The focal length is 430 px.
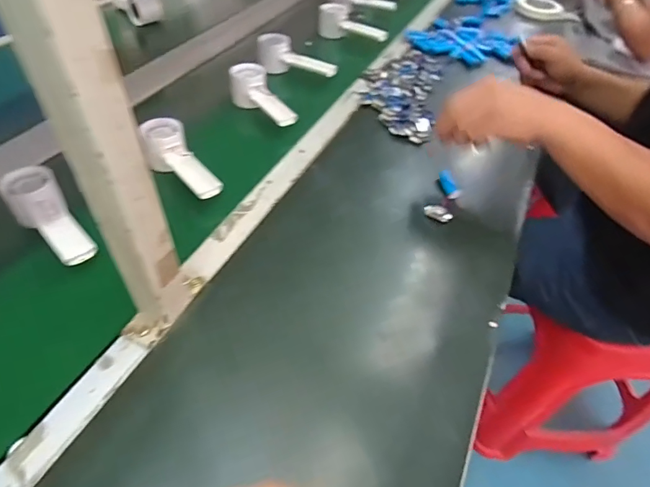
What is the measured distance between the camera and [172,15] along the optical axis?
122.6cm

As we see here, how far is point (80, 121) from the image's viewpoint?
26.9 centimetres

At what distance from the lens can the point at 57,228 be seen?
484 millimetres

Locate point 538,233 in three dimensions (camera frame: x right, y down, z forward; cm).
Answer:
(37.3, -1.6, 77.2)

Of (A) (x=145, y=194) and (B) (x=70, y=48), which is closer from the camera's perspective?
(B) (x=70, y=48)

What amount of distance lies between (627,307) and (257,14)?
3.323 ft

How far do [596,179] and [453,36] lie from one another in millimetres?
604

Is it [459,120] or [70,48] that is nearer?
[70,48]

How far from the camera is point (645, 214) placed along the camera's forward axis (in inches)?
19.07

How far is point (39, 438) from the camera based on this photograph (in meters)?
0.344

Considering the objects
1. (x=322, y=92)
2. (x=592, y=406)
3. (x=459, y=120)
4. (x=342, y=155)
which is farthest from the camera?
(x=592, y=406)

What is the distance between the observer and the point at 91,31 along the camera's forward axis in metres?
0.258

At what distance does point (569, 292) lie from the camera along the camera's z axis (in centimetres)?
77.5

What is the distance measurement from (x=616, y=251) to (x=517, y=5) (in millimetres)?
868

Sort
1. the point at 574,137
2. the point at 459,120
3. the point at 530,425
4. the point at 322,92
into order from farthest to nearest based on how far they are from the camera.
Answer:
the point at 530,425 > the point at 322,92 > the point at 459,120 > the point at 574,137

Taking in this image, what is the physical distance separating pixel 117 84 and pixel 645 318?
84.5 centimetres

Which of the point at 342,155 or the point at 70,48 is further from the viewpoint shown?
the point at 342,155

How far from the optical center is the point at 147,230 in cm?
35.2

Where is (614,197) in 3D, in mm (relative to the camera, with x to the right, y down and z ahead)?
(327, -51, 504)

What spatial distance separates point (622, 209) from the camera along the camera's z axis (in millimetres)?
505

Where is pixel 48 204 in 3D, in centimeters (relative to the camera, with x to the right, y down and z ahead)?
(-33.7, -4.8, 50.2)

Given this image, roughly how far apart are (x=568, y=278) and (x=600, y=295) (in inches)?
2.17

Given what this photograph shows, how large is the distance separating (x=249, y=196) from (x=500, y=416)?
0.848m
